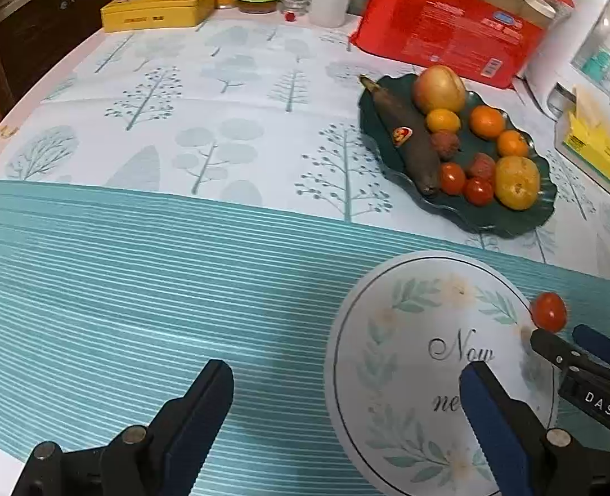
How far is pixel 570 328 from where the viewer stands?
25.1cm

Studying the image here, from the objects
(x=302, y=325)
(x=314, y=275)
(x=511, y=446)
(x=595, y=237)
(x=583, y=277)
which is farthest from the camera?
(x=595, y=237)

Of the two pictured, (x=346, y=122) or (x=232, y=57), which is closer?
(x=346, y=122)

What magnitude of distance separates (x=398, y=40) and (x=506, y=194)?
0.283m

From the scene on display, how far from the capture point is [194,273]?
236 mm

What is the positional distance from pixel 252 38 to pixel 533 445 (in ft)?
1.760

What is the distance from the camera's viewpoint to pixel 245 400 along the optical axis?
0.643 ft

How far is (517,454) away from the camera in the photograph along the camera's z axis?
0.061m

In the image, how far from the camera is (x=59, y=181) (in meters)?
0.265

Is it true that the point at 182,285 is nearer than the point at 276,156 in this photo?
Yes

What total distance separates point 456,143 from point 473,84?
255mm

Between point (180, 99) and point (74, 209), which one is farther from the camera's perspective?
point (180, 99)

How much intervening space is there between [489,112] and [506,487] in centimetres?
40.3

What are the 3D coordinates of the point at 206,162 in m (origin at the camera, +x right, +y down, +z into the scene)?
(-0.088, -0.075, 0.292)

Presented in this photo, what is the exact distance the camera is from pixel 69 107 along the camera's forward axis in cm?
32.2

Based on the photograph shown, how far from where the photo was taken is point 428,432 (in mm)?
195

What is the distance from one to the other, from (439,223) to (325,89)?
211mm

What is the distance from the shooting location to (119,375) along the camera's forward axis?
0.191 meters

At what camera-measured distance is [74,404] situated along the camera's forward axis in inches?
6.86

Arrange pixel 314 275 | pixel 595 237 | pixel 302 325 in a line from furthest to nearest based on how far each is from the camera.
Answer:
pixel 595 237
pixel 314 275
pixel 302 325

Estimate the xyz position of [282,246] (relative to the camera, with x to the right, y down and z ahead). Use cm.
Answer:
(-1.7, -0.1, 25.7)

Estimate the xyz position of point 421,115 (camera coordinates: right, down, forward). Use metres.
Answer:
(0.132, -0.158, 0.370)

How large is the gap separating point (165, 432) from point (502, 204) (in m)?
0.346
